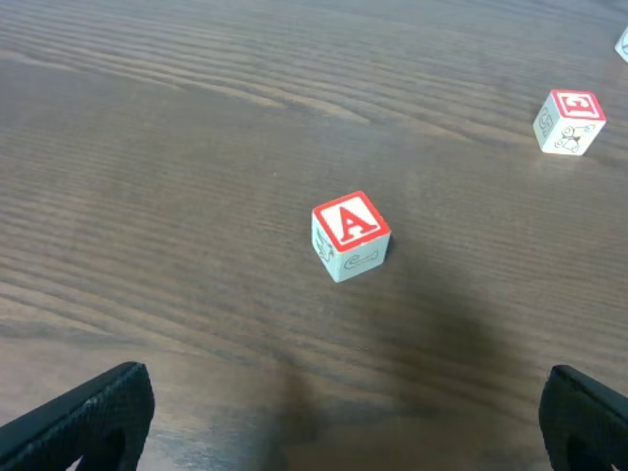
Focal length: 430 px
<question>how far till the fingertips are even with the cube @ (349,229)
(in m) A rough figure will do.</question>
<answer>0.12 m</answer>
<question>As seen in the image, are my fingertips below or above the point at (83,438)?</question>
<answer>above</answer>
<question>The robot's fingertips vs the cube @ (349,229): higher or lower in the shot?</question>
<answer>lower</answer>
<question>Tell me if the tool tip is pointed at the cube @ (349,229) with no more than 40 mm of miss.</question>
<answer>yes</answer>
